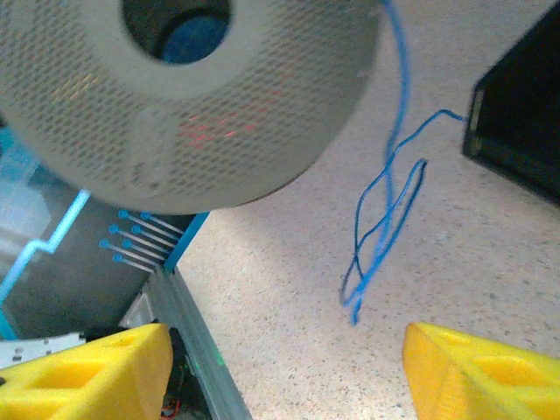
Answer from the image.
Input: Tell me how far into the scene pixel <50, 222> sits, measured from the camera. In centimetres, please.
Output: 64.1cm
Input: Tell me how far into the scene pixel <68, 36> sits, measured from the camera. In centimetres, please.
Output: 16.4cm
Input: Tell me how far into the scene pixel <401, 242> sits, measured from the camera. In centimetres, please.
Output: 35.8cm
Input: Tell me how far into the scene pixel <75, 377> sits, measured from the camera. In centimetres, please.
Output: 7.4cm
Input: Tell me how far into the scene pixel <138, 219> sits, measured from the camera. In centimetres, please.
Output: 71.8cm
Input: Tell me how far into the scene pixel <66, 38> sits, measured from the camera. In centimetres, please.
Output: 16.4cm
